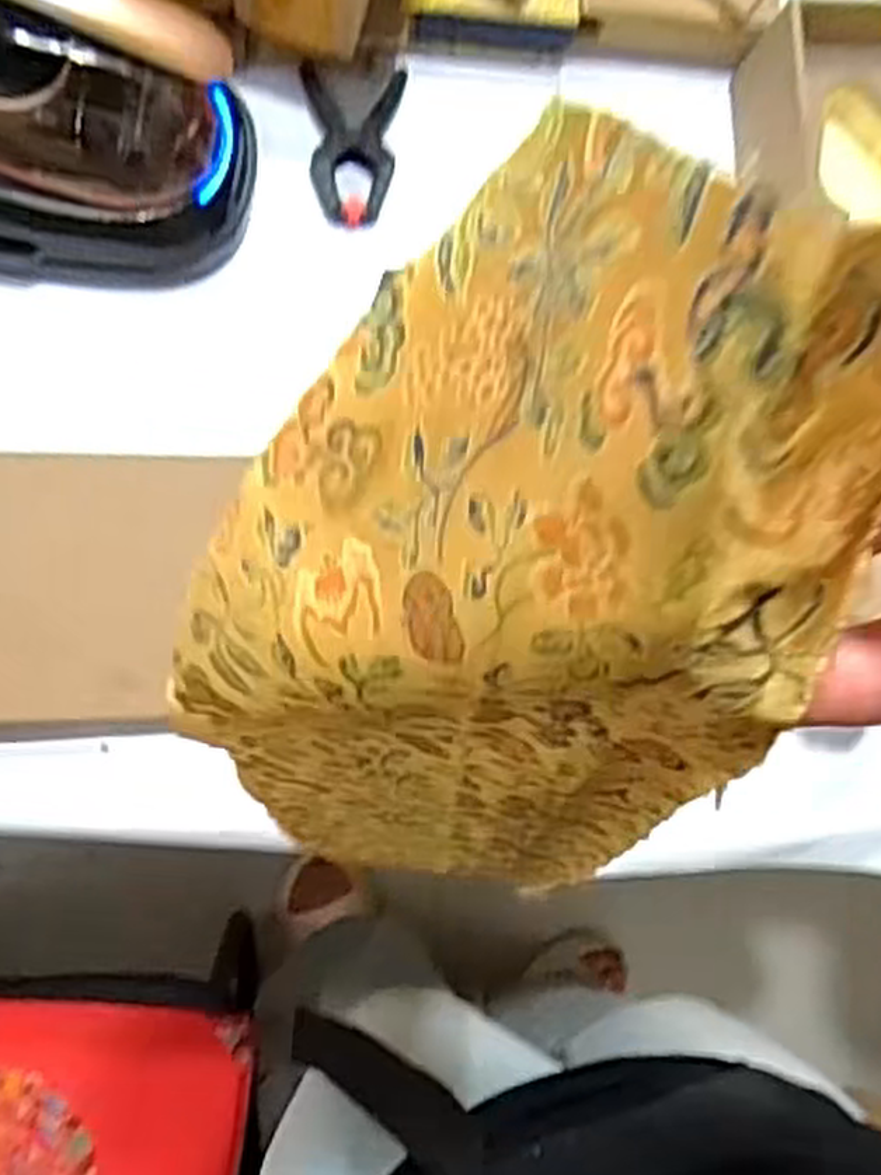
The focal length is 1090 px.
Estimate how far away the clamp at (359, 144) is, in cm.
75.7
